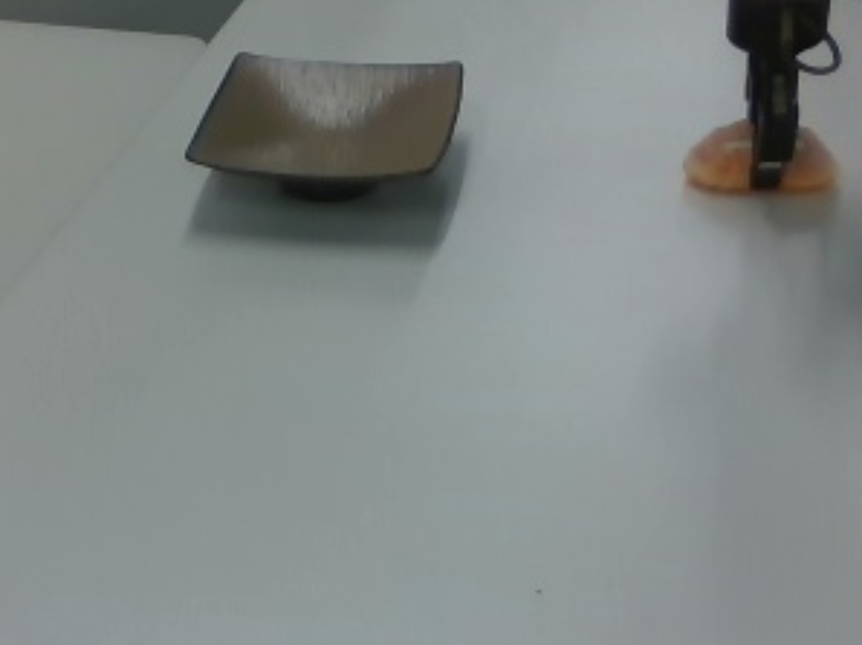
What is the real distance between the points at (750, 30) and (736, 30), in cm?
1.5
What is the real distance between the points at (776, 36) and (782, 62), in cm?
2.3
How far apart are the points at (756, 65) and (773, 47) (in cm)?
5.9
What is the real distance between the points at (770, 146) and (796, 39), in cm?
9.0
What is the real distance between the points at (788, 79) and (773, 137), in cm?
4.5
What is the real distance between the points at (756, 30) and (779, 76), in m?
0.043
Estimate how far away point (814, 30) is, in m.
1.342
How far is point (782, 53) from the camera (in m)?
1.349
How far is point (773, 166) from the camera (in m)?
1.422
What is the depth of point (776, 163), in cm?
142.0
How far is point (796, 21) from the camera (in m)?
1.332
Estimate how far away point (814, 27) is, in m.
1.340
